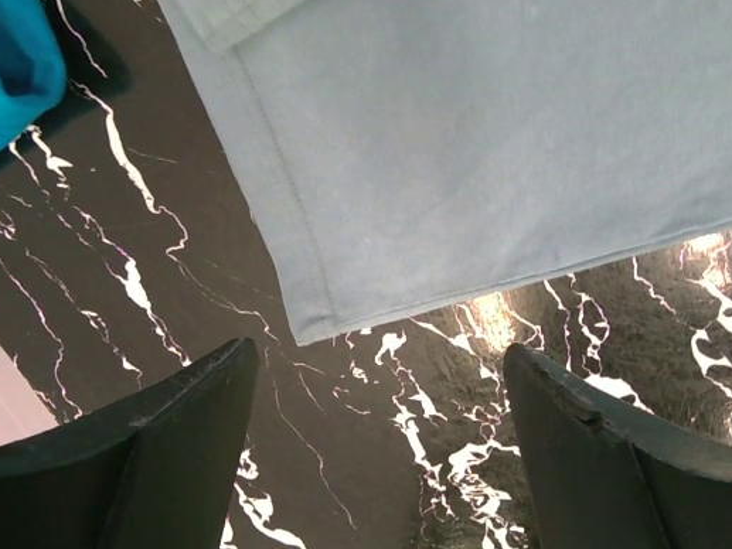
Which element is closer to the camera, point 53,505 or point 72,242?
point 53,505

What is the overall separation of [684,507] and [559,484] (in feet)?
0.151

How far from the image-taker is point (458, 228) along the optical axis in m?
0.238

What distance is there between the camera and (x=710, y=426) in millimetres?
250

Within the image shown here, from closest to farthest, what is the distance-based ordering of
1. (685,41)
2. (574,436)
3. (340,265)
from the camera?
(574,436) → (685,41) → (340,265)

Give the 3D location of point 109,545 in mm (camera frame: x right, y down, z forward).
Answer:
(-34, 36, 74)

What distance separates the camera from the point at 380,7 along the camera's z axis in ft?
0.687

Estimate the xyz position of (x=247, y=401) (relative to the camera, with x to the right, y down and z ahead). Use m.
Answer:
(-0.031, 0.033, 0.145)

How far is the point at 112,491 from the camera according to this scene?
75 millimetres

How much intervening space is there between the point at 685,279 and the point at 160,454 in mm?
217

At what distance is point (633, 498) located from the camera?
74 millimetres

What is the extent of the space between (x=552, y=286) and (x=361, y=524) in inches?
7.51

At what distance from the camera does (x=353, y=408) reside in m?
0.293

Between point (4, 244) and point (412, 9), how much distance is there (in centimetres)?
24.5

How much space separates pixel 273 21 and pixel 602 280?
6.80 inches

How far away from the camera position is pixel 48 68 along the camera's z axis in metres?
0.235

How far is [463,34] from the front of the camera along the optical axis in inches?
8.12

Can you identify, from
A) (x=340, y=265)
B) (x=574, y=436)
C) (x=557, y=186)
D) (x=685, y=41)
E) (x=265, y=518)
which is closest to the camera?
(x=574, y=436)

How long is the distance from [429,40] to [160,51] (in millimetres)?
115

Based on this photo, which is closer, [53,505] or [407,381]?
[53,505]

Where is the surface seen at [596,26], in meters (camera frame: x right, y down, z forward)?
(0.083, -0.089, 0.195)

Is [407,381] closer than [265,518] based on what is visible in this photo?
Yes

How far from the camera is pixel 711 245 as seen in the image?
21.7 cm
